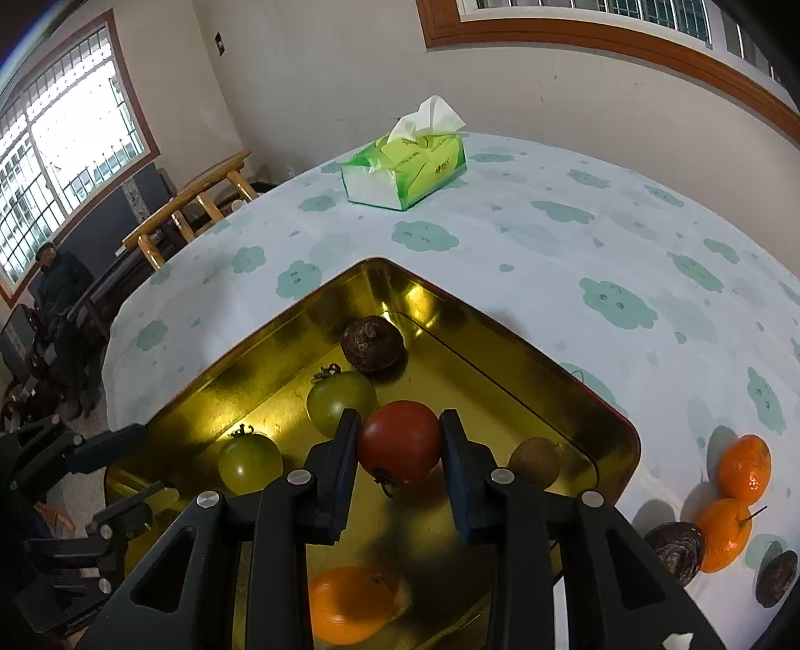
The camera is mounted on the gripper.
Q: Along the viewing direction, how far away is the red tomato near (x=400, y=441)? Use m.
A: 0.099 m
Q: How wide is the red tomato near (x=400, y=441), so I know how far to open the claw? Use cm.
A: 3.2 cm
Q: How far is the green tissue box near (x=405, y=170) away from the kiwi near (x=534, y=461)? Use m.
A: 0.288 m
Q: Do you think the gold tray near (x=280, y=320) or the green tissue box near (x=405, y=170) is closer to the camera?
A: the gold tray
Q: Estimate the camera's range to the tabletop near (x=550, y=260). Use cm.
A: 22.2 cm
